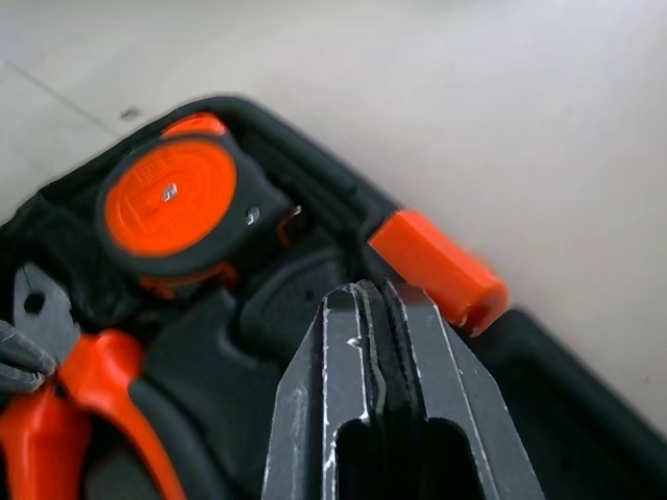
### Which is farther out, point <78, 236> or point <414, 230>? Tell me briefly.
That's point <78, 236>.

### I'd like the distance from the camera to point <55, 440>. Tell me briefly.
Roughly 11.6 cm.

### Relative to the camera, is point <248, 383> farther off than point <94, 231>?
no

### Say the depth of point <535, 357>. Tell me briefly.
The camera is 9.6 cm from point <535, 357>.

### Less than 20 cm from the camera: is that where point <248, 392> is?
yes

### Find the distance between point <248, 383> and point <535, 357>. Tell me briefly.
The distance is about 7.3 cm.

